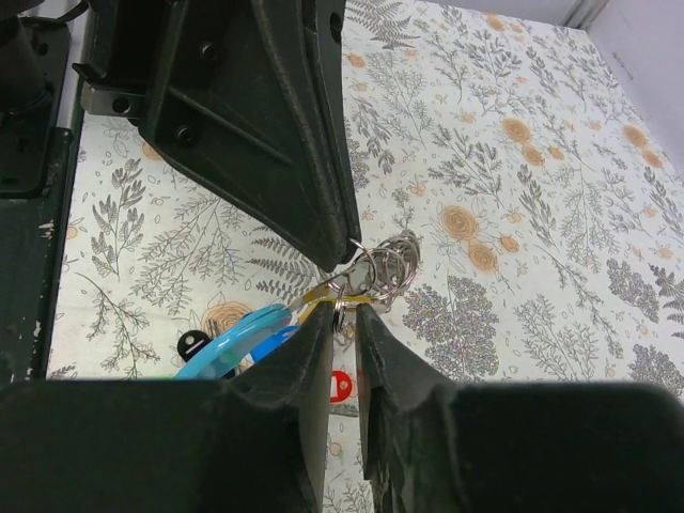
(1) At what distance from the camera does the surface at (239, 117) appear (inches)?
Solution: 5.5 inches
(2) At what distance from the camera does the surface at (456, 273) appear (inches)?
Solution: 14.9 inches
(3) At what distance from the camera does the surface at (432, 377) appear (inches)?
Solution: 3.3 inches
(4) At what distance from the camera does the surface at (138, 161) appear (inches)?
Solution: 13.6 inches
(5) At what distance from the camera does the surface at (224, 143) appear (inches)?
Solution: 5.8 inches
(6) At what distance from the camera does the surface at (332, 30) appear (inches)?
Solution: 5.7 inches
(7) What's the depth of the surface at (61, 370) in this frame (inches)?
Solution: 10.3 inches
